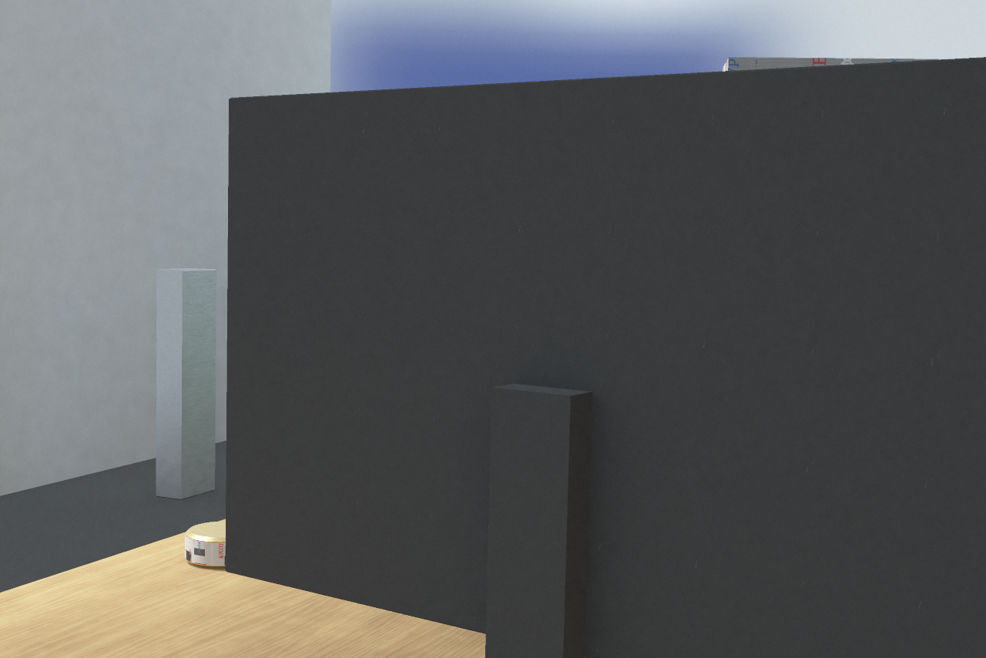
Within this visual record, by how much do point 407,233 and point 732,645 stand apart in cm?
32.5

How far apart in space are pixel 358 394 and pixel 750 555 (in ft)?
0.952

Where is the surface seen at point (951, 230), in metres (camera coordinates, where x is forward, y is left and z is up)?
(0.635, -0.228, 0.049)

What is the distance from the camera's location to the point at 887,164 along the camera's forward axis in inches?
25.64

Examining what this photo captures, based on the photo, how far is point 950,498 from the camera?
0.642 m

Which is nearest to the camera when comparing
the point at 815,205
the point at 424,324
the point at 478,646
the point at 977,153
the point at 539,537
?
the point at 977,153

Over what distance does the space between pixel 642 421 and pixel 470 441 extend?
0.124m

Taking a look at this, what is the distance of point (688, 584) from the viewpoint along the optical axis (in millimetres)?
727

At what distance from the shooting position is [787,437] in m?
0.689

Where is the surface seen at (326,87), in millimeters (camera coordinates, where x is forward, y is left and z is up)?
(6395, 831, 1208)

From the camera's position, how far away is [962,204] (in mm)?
632

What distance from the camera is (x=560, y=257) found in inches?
30.08

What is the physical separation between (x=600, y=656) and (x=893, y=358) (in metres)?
0.253

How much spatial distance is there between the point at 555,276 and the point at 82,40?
440.9 cm

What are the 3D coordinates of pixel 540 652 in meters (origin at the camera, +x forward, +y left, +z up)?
(0.755, -0.028, -0.191)

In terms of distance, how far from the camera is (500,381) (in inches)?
31.22

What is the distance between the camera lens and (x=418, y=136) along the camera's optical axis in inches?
32.25

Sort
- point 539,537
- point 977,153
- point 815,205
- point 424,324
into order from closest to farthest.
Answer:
point 977,153
point 815,205
point 539,537
point 424,324

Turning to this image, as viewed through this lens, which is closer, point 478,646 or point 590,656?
point 590,656

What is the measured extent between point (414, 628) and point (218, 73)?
15.429 feet

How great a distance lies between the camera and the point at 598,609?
76.2 centimetres

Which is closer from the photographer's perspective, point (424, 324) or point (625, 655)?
point (625, 655)
